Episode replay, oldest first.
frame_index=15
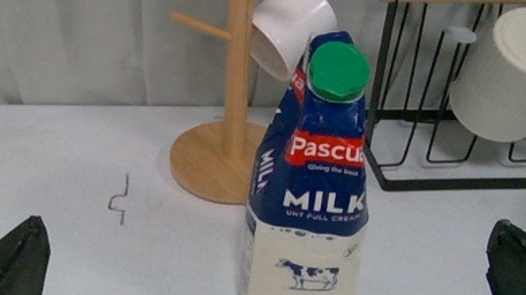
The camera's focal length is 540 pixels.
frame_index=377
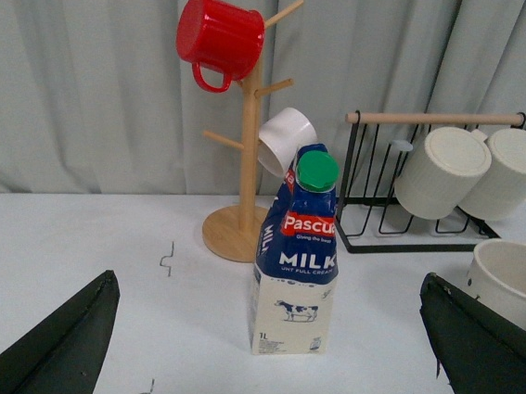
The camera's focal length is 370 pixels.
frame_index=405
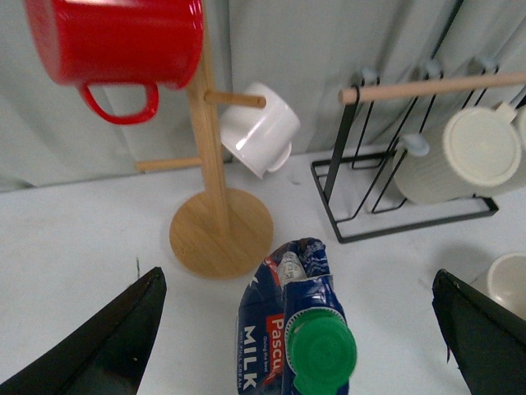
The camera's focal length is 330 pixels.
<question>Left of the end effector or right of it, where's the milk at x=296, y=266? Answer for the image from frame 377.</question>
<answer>right</answer>
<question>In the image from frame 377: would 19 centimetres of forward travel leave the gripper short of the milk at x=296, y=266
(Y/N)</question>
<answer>N</answer>
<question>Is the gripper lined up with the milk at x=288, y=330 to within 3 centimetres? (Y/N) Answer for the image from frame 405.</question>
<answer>N</answer>
